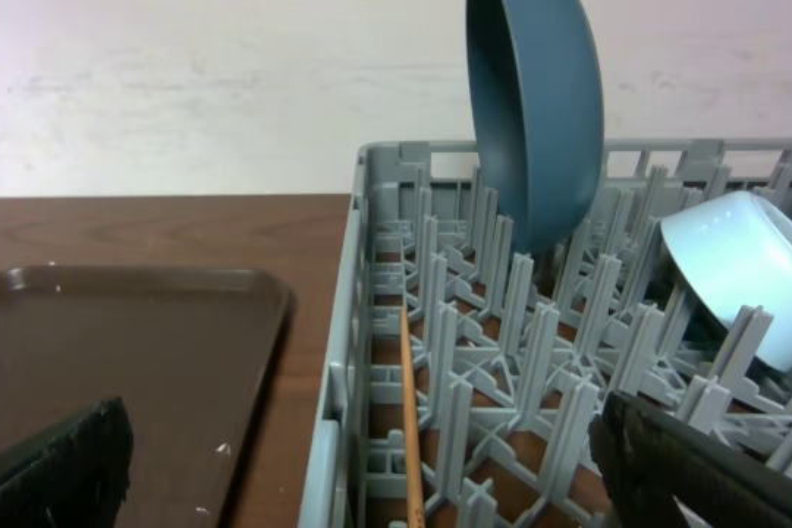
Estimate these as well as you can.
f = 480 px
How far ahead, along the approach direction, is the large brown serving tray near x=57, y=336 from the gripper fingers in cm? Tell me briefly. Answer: 25.0cm from the fingertips.
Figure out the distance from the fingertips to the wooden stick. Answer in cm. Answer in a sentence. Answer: I estimate 17.6cm.
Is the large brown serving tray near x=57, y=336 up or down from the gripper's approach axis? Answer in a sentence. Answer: Go down.
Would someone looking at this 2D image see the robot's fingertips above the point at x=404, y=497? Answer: Yes.
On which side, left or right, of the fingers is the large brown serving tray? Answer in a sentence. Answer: It's left for the large brown serving tray.
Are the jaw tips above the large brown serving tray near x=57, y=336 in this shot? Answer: No.
